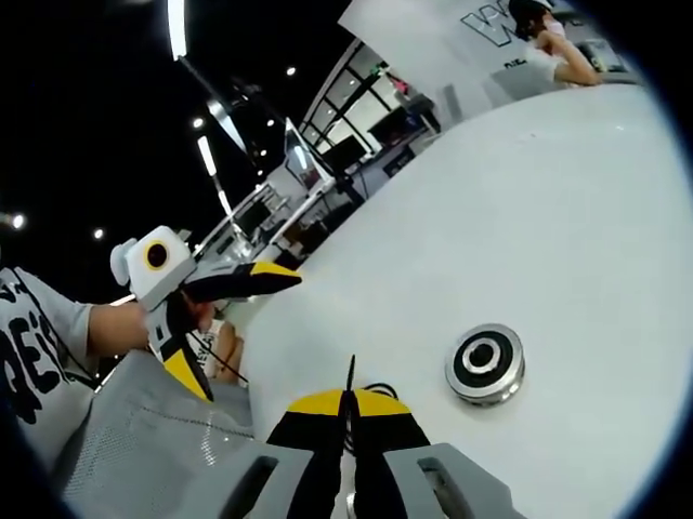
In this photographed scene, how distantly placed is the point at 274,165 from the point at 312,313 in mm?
5105

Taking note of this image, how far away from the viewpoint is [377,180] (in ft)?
6.610

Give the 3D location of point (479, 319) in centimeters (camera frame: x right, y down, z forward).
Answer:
(8.6, 2.9, 13.1)

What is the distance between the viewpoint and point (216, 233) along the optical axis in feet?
14.136

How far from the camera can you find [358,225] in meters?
0.507

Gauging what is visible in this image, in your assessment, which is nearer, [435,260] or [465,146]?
[435,260]

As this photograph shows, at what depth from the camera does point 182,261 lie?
19.2 cm

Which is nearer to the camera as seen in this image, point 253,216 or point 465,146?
point 465,146

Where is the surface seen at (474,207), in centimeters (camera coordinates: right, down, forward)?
(15.0, -8.2, 23.6)

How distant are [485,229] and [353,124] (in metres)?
4.257

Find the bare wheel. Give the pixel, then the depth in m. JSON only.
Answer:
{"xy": [483, 364], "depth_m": 0.089}

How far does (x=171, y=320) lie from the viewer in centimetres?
16.9

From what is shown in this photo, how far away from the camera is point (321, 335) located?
25.4cm

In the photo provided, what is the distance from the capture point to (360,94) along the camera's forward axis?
285.5 cm

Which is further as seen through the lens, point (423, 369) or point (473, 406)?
point (423, 369)

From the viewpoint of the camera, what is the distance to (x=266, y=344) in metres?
0.346

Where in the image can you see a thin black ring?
[350, 375]

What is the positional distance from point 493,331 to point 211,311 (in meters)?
0.286

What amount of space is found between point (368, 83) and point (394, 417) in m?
3.914
